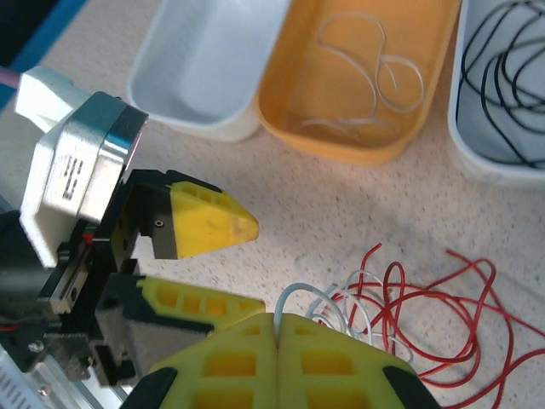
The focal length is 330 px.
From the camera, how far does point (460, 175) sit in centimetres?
32.6

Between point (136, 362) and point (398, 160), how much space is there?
0.299m

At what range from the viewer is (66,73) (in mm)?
506

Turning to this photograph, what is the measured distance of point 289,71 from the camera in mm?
377

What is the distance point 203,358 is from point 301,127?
335mm

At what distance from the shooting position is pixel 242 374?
0.072 meters

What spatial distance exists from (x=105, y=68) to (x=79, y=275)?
43.9cm

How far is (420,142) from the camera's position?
0.344m

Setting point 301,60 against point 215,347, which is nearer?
point 215,347

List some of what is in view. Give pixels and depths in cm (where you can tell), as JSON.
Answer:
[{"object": "white cable", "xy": [282, 301]}, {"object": "thin white wire", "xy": [375, 69]}, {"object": "red cable", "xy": [426, 295]}, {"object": "orange tray", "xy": [341, 135], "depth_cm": 36.2}]

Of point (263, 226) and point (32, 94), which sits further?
point (263, 226)

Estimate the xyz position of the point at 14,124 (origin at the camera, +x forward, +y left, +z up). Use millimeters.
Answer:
(508, 400, 128)

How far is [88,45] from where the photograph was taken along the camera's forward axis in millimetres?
509

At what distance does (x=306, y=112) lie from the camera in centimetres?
38.0

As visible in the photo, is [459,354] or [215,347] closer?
[215,347]

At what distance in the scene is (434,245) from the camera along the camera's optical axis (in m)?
0.317

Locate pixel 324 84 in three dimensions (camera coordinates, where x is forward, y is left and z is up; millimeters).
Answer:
(383, -59, 142)

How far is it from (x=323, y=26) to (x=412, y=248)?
28.0cm
